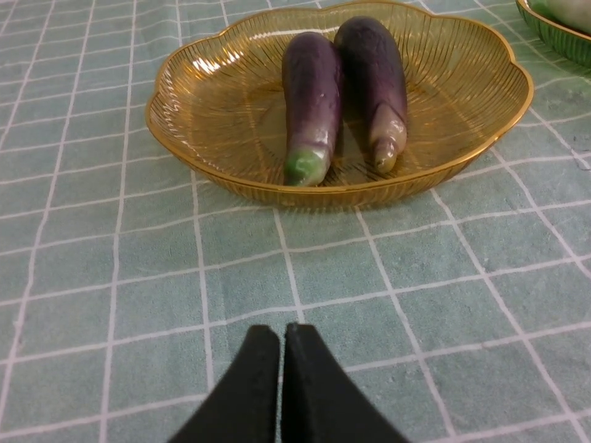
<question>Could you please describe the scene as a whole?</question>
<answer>A grey-green cloth with a grid of pale lines covers the surface. An amber, scalloped-edged basket holding two purple eggplants rests towards the top, and part of a green container with a pale item is visible in the upper right corner. A dark gripper extends into view from the bottom.</answer>
<question>What depth does the camera see the amber plate near (x=192, y=98) at? Use cm.</question>
<answer>41.1</answer>
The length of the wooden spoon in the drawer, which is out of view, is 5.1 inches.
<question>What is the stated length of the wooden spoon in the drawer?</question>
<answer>5.1 inches</answer>
<question>The surface at (x=20, y=328) is how far from the camera? Use cm.</question>
<answer>28.2</answer>
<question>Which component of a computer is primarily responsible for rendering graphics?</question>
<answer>The graphics processing unit (GPU).</answer>
<question>Okay, the surface at (x=84, y=119) versus the surface at (x=311, y=307): which one's closer to the camera?</question>
<answer>surface at (x=311, y=307)</answer>
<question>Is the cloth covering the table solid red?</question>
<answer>No, it is grey-green with pale lines.</answer>
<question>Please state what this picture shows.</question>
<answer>The picture shows two purple eggplants in a translucent amber basket on a checked cloth, with a dark gripper at the bottom edge.</answer>
